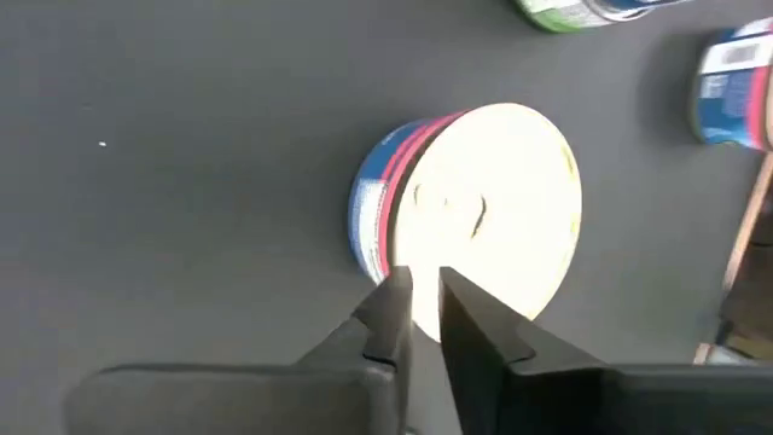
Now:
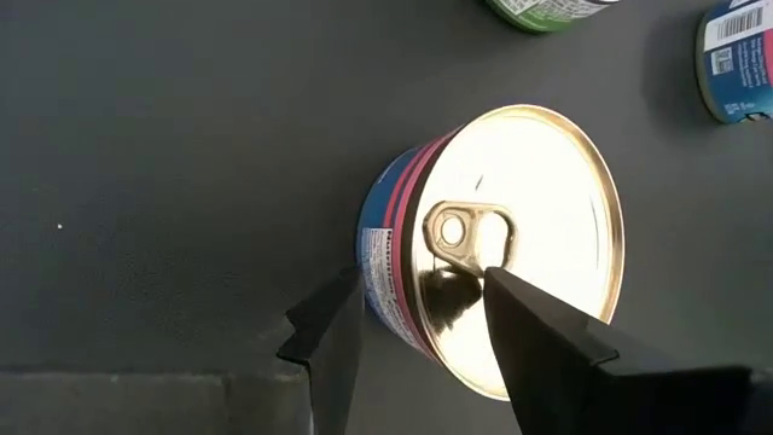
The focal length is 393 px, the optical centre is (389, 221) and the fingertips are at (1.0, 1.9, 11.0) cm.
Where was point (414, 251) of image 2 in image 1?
[400, 214]
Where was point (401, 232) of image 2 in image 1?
[392, 198]
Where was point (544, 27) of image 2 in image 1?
[557, 29]
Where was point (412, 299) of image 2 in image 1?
[391, 250]
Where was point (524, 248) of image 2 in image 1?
[491, 225]
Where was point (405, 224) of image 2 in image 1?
[396, 191]
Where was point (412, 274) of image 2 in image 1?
[395, 232]
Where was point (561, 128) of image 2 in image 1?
[549, 133]
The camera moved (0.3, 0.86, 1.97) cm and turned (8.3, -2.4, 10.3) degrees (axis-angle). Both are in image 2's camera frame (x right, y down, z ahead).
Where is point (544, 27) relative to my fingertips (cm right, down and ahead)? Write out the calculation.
In image 1: (557, 29)
Lens distortion: small
Without the rotation = (557, 29) rotated by (-8.3, 2.4, -10.3) degrees = (535, 66)
Disparity in y = 66 - 27 = 39 px
Pixels from centre = 66 - 221 = -155 px
Depth = (focal length * move down - pixels from centre * move ahead) / disparity = (393 * 0.86 - (-155) * 1.97) / 39 = (337.98 - (-305.35)) / 39 = 643.33 / 39 = 16.5 cm
Right of the camera = (x - centre x) * depth / focal length = (544 - 389) * 16.5 / 393 = 6.5 cm
Down from the camera = (y - centre y) * depth / focal length = (27 - 221) * 16.5 / 393 = -8.1 cm
From the fingertips = (right, down, depth) - fingertips = (6.5, -8.1, 16.5) - (1.0, 1.9, 11.0) = (5.5, -10.0, 5.5) cm
Between the fingers? no
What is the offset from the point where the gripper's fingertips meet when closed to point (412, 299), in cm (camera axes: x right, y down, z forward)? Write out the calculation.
In image 1: (391, 250)
Lens distortion: small
Without the rotation = (391, 250) rotated by (-8.3, 2.4, -10.3) degrees = (418, 306)
Disparity in y = 306 - 299 = 7 px, too small to triangulate
Depth ≈ 9.8 cm
Right of the camera = (x - centre x) * depth / focal length = (412 - 389) * 9.8 / 393 = 0.6 cm
Down from the camera = (y - centre y) * depth / focal length = (299 - 221) * 9.8 / 393 = 1.9 cm
From the fingertips = (right, down, depth) - fingertips = (0.6, 1.9, 9.8) - (1.0, 1.9, 11.0) = (-0.4, 0.0, -1.2) cm
Between the fingers? yes
